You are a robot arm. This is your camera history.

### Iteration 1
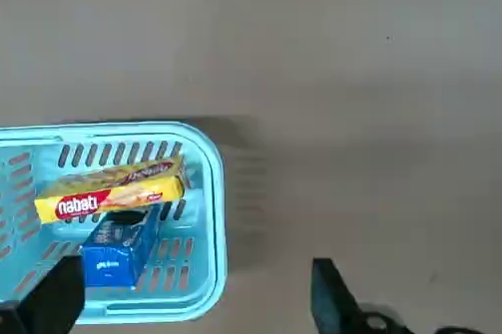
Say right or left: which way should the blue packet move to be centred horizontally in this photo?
right
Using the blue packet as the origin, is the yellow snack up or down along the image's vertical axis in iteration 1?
up
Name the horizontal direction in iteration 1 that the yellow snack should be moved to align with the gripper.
right

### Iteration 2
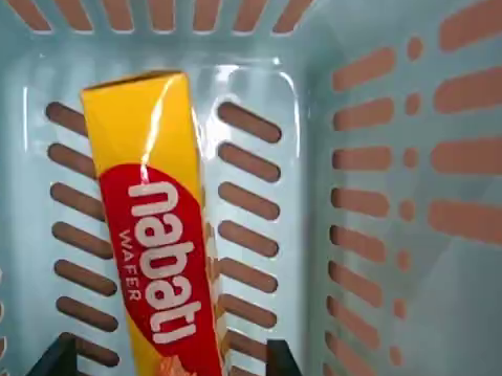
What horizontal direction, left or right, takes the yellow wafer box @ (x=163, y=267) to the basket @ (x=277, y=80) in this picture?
right
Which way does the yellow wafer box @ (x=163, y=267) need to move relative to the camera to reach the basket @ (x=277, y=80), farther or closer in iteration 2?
farther
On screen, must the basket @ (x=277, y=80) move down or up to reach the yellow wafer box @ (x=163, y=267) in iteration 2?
down
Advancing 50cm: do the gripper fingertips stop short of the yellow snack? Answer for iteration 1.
no
